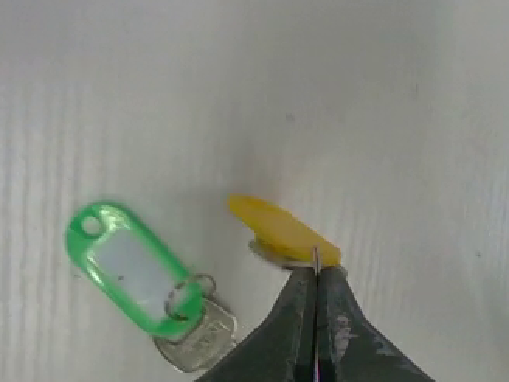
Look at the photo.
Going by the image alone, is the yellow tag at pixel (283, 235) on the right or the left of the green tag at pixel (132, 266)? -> Right
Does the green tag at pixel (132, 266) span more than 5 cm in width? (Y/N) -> N
